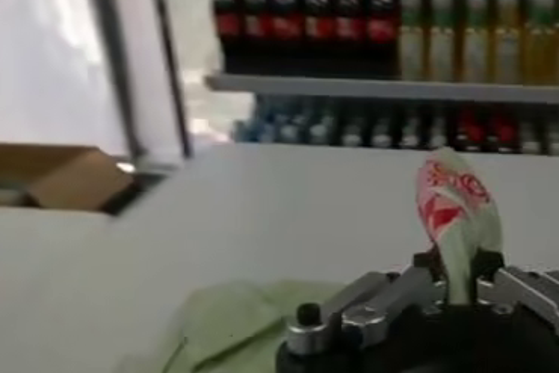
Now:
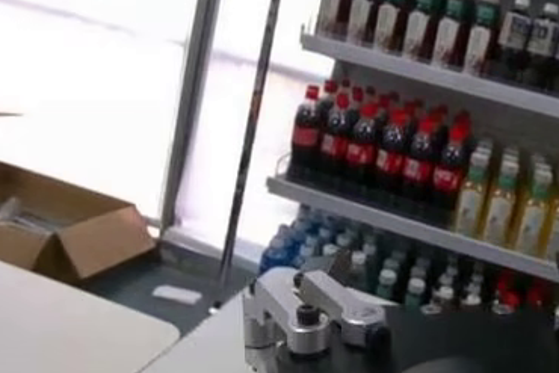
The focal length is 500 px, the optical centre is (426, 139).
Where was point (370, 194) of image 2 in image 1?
[311, 64]
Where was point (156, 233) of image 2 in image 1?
[129, 167]
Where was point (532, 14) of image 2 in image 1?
out of view
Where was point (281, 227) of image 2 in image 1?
[237, 123]
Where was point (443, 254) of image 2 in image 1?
[401, 107]
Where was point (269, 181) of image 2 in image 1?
[208, 80]
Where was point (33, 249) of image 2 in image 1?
hidden
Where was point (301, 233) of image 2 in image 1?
[259, 123]
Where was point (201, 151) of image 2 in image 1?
[141, 75]
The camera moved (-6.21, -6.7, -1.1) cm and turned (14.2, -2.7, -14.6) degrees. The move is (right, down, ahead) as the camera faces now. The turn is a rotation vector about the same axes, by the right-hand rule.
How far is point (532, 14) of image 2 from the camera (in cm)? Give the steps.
Match in image 1: out of view, so can't triangulate
Depth ≈ 140.1 cm
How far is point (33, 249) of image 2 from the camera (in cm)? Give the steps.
Match in image 1: hidden, so can't triangulate
Depth ≈ 158.0 cm
